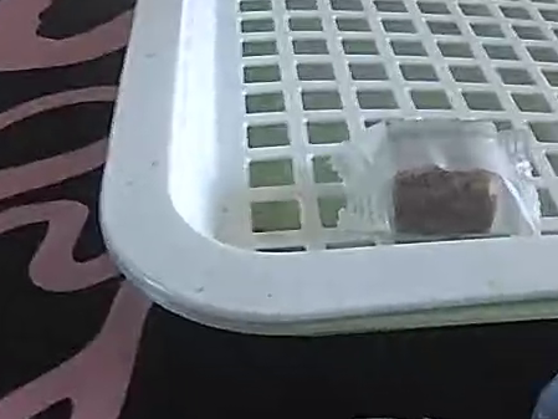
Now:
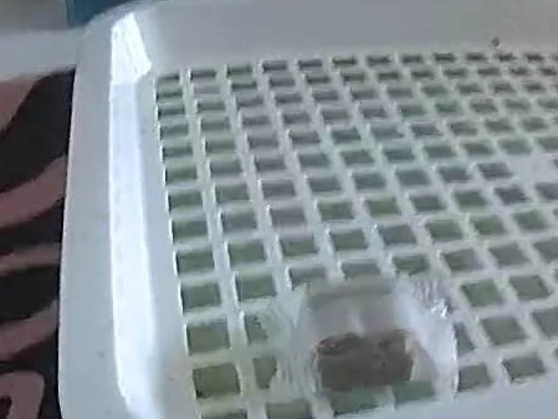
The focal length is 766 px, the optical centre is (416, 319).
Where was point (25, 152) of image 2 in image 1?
[93, 3]
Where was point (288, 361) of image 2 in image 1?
[359, 196]
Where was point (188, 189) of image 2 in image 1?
[263, 38]
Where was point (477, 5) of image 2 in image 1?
out of view
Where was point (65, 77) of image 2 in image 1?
out of view
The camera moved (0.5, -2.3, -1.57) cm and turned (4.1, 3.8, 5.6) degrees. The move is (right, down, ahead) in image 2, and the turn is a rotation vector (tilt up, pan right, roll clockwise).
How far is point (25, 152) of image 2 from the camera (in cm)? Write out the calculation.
In image 1: (93, 3)
Lens distortion: too large to triangulate
Depth ≈ 26.6 cm
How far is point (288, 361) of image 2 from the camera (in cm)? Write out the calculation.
In image 1: (359, 196)
Lens distortion: small
Corrected for the turn = (359, 196) rotated by (-4.1, -3.8, -5.6) degrees = (299, 259)
Shift in y = 259 − 361 = -102 px
Pixels from centre = 259 − 319 = -60 px
Depth = (focal length × move down − pixels from centre × move ahead) ÷ shift = (766 × (-2.3) − (-60) × (-1.57)) ÷ (-102) = (-1761.8 − 94.2) ÷ (-102) = -1856 ÷ (-102) = 18.2 cm
